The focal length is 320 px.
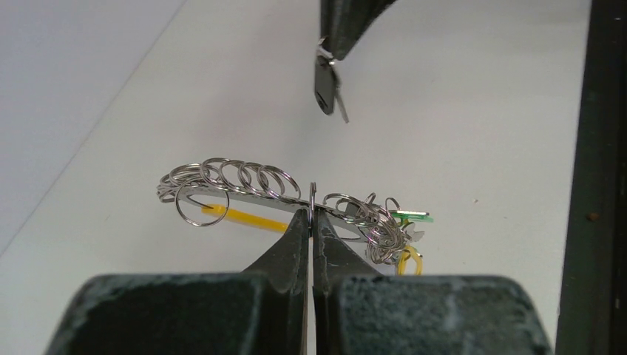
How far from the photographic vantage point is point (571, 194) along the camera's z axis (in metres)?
0.273

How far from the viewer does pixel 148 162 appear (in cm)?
47.3

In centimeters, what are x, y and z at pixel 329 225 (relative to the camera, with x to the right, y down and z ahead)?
(0.5, 1.7, 12.0)

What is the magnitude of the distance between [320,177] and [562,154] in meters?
0.229

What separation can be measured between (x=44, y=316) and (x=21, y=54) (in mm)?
375

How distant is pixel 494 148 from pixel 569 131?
6.4cm

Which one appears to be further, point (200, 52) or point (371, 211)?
point (200, 52)

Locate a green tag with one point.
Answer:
[410, 216]

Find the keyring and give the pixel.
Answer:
(243, 191)

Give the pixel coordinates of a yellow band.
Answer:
[244,217]

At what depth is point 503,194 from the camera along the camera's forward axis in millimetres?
283

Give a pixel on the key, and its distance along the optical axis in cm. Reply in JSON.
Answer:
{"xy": [325, 87], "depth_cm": 19.8}

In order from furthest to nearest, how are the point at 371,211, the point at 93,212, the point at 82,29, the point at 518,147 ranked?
the point at 82,29, the point at 93,212, the point at 518,147, the point at 371,211

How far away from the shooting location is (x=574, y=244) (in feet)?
0.846

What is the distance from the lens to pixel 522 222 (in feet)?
0.879

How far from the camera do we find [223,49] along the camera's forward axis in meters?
0.545

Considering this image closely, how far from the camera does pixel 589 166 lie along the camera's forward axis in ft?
0.922

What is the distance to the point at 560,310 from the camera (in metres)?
0.237

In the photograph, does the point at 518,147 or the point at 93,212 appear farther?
the point at 93,212

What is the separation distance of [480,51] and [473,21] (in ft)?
0.170

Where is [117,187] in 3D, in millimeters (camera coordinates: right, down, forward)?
(-294, 11, 470)
